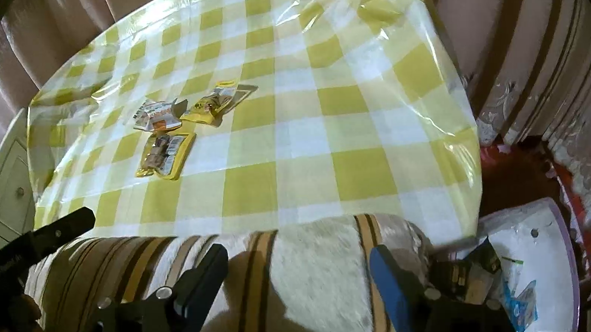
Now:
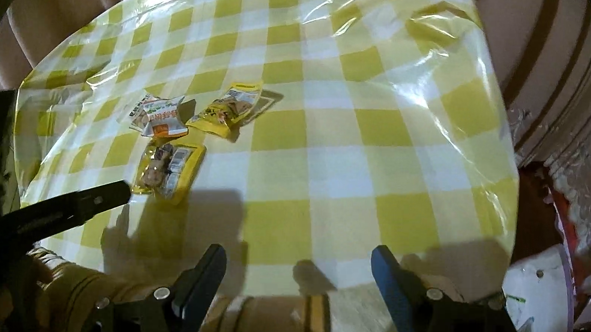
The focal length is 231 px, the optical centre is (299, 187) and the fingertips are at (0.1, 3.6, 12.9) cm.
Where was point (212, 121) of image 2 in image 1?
[200, 113]
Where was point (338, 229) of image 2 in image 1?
[300, 181]
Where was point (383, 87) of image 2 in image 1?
[343, 68]
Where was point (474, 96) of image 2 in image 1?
[421, 60]
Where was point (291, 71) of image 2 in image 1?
[265, 66]
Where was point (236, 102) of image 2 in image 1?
[218, 96]
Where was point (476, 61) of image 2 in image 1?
[419, 29]
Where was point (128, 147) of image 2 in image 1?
[133, 143]
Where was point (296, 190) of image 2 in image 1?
[266, 155]
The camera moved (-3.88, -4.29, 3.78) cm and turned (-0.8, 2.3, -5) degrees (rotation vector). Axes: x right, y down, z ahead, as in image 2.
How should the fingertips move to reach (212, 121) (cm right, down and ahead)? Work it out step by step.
Same point in image 1: (200, 113)
Lens distortion: too large to triangulate
Depth by eye ≈ 22.9 cm
Right of the camera ≈ -9.3 cm
Down from the camera ≈ -7.1 cm
Offset = (right, down, depth) − fingertips = (-9.3, -7.1, 22.9) − (0.1, 3.6, 12.9) = (-9.4, -10.7, 10.0) cm
Is that point where the fingertips would close? no
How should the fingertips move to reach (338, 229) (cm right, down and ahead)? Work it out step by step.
Same point in image 1: (300, 181)
Lens distortion: small
With the camera's turn undone = (300, 181) rotated by (0.8, -2.3, 5) degrees = (291, 177)
Disparity in y = 177 − 229 = -52 px
Pixels from centre = 177 − 187 = -10 px
Depth = (focal length × move down − pixels from centre × move ahead) / disparity = (231 × (-4.29) − (-10) × 3.78) / (-52) = (-990.99 − (-37.8)) / (-52) = -953.19 / (-52) = 18.3 cm
Right of the camera = (x − centre x) × depth / focal length = (338 − 299) × 18.3 / 231 = 3.1 cm
Down from the camera = (y − centre y) × depth / focal length = (229 − 187) × 18.3 / 231 = 3.3 cm
Offset = (right, down, depth) − fingertips = (3.1, 3.3, 18.3) − (0.1, 3.6, 12.9) = (3.0, -0.3, 5.4) cm
Is that point where the fingertips would close? no
